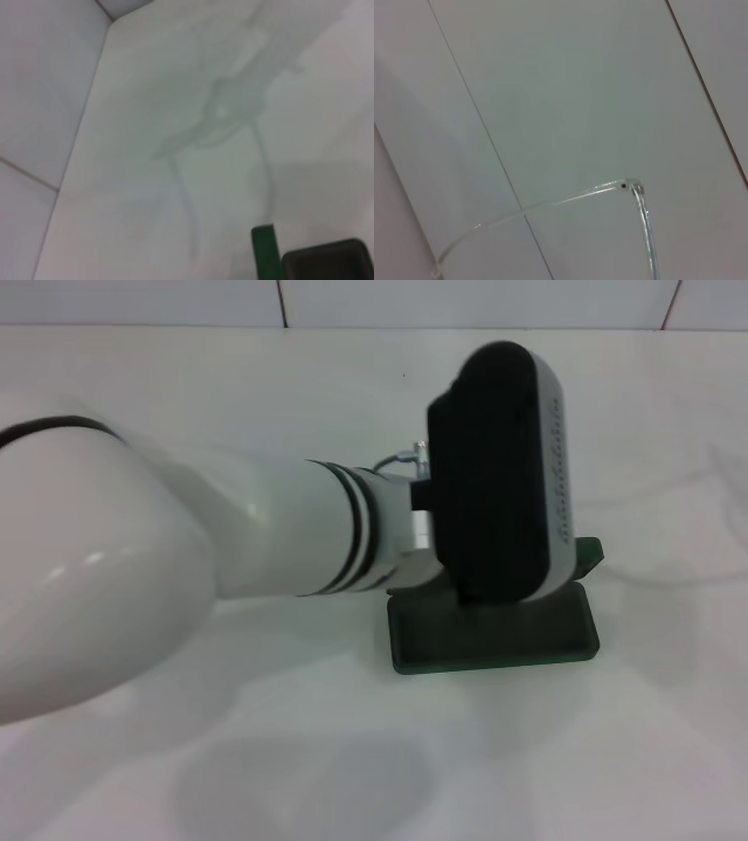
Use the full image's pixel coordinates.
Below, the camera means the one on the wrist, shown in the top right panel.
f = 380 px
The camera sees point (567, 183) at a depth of 23.8 inches.
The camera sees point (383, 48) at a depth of 32.9 inches.
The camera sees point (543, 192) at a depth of 25.2 inches.
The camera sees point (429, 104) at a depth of 30.8 inches.
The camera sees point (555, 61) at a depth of 22.5 inches.
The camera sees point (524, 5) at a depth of 23.0 inches.
